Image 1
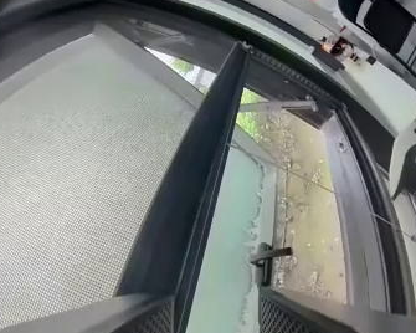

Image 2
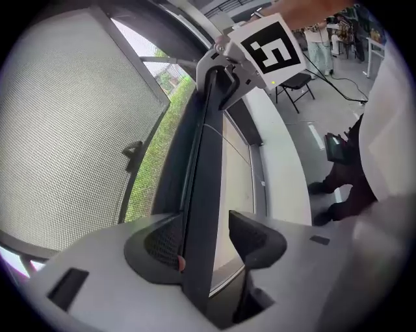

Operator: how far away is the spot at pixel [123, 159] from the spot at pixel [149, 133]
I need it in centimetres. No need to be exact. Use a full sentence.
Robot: The spot at pixel [123, 159] lies at a distance from the spot at pixel [149, 133] of about 16 centimetres.
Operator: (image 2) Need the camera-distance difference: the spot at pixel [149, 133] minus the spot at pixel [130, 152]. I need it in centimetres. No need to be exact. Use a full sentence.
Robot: The spot at pixel [149, 133] is farther from the camera than the spot at pixel [130, 152] by 8 centimetres.
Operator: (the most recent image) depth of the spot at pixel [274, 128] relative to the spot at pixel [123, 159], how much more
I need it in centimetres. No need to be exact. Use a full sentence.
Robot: The additional distance from the camera to the spot at pixel [274, 128], beyond the spot at pixel [123, 159], is 50 centimetres.
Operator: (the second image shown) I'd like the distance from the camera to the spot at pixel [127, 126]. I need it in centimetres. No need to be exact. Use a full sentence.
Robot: The z-distance from the camera to the spot at pixel [127, 126] is 32 centimetres.
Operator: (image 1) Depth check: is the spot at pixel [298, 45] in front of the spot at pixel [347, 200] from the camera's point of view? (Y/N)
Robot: N
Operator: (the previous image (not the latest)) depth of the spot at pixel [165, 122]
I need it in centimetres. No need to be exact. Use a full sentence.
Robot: The spot at pixel [165, 122] sits 50 centimetres from the camera.
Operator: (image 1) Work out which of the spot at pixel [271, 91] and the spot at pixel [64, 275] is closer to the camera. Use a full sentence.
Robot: In the comparison between the spot at pixel [271, 91] and the spot at pixel [64, 275], the closer to the camera is the spot at pixel [64, 275].
